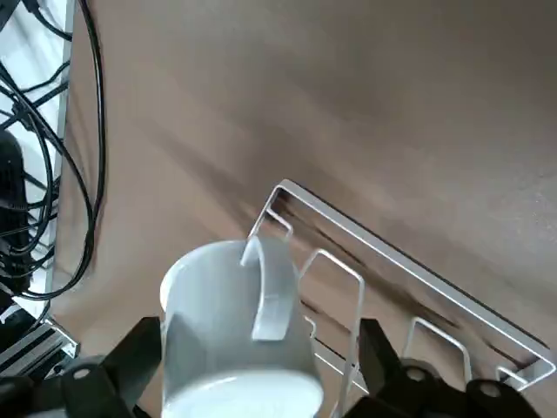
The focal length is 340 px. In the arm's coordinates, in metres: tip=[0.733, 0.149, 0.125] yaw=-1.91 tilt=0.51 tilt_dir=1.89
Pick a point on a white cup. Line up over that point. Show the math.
White cup: at (240, 334)
Spot straight below the gripper: (262, 323)
Error right in the image: about 0.006 m, ignoring height (the point only appears left of the landing spot because of the viewpoint)
Error up in the image: about 0.019 m, ignoring height (the point only appears below the landing spot because of the viewpoint)
Image right, in the arm's axes = (cos(yaw), sin(yaw)) = (cos(-1.91), sin(-1.91)) = (-0.333, -0.943)
Image up, in the arm's axes = (-sin(yaw), cos(yaw)) = (0.943, -0.333)
Move = error right * image right + error up * image up = 0.006 * (-0.333, -0.943) + 0.019 * (0.943, -0.333) = (0.016, -0.012) m
Target = tip + move = (0.733, 0.149) + (0.016, -0.012) = (0.749, 0.137) m
Distance to move = sqrt(0.016^2 + (-0.012)^2) = 0.02000 m
Lined up before the move (within 0.02 m)? 0.02000 >= 0.02, so no
